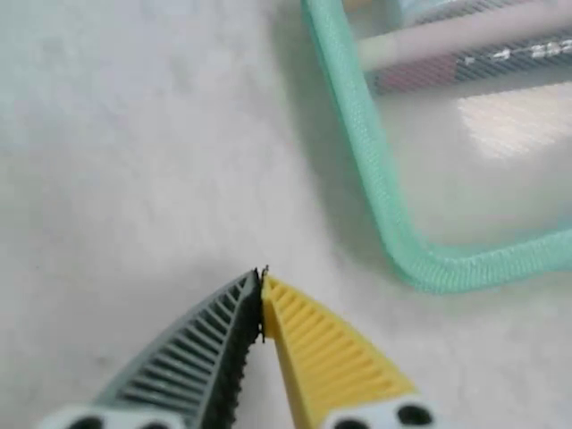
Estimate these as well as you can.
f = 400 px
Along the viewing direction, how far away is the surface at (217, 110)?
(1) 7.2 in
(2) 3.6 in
(1)
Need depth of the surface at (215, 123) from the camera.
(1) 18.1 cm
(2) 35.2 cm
(1)
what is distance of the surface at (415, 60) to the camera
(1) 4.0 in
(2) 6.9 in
(2)
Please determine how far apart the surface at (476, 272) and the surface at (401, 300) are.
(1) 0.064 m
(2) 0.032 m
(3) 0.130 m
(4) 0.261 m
(2)
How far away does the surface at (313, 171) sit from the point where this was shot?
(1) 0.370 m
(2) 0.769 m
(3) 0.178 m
(3)
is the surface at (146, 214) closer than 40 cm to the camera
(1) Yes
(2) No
(1)
